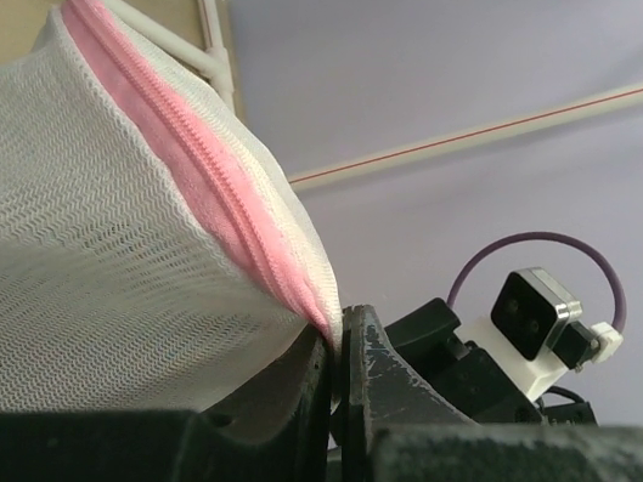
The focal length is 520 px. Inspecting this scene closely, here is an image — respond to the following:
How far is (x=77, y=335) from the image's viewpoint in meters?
0.13

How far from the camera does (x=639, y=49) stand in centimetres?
69.5

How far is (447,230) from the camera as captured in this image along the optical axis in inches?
30.97

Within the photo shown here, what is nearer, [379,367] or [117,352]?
[379,367]

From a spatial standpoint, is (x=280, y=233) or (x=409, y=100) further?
(x=409, y=100)

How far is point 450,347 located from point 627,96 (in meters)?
0.56

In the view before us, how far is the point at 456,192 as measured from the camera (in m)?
0.78

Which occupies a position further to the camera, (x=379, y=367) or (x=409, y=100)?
(x=409, y=100)

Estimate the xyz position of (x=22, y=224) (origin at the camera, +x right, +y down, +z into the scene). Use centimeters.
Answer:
(-6.7, -0.4, 12.5)

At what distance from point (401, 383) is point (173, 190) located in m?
0.07

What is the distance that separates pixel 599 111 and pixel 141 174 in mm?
724

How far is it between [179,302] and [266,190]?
0.03m

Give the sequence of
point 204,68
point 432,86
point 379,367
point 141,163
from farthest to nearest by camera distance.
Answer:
point 432,86 > point 204,68 > point 141,163 > point 379,367

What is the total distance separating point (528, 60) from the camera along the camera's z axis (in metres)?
0.75

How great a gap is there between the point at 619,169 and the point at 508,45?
9.81 inches

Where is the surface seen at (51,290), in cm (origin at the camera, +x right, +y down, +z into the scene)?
(-6.2, 1.1, 12.7)

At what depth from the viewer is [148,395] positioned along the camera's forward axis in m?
0.13

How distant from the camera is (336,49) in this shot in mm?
867

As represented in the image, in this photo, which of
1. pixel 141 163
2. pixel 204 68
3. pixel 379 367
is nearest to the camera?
pixel 379 367

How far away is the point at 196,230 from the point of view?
0.397 feet

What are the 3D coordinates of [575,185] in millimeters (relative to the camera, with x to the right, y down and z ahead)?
(369, -81, 720)

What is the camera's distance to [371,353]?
4.17 inches

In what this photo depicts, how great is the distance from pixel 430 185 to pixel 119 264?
71.4 cm
